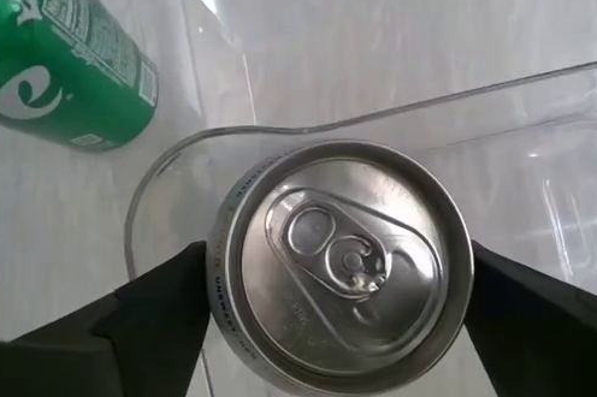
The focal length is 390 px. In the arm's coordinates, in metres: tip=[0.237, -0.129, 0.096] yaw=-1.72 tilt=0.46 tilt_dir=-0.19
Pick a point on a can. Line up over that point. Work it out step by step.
Can: at (342, 262)
Spot straight below the gripper: (339, 258)
Error right in the image ≈ -0.002 m
Error up in the image ≈ 0.001 m
Image right, in the arm's axes = (cos(yaw), sin(yaw)) = (cos(-1.72), sin(-1.72)) = (-0.149, -0.989)
Image up, in the arm's axes = (-sin(yaw), cos(yaw)) = (0.989, -0.149)
Move = error right * image right + error up * image up = -0.002 * (-0.149, -0.989) + 0.001 * (0.989, -0.149) = (0.001, 0.002) m
Goal = tip + move = (0.237, -0.129) + (0.001, 0.002) = (0.238, -0.127) m
Length of the move = sqrt(0.001^2 + 0.002^2) = 0.002 m
Already lined up (within 0.02 m)? 0.002 < 0.02, so yes
